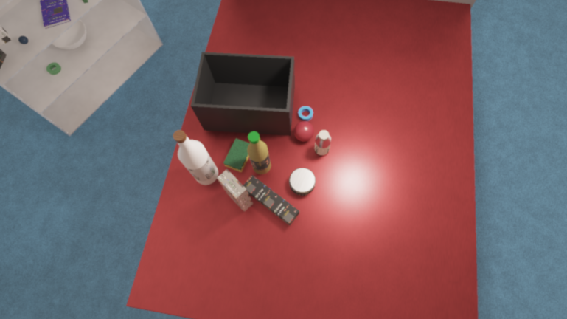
How much distance lies between the bottle seen at (195, 159) and the sponge seen at (237, 156), point to point?
(a) 0.40 metres
(b) 0.11 metres
(c) 0.21 metres
-> c
Along the viewing direction, how far away is the sponge seen at (237, 156)?
(a) 1.21 metres
(b) 0.86 metres
(c) 1.71 metres
(d) 2.40 metres
-> a
Depth reading at the box seen at (235, 190)?
(a) 0.50 metres
(b) 2.13 metres
(c) 1.03 metres
(d) 0.24 metres
-> c
what's the real distance pixel (212, 164) to the box seen at (235, 190)
(a) 0.16 metres
(b) 0.30 metres
-> a
Estimate the camera's range to the bottle seen at (195, 159).
(a) 1.03 metres
(b) 0.61 metres
-> a
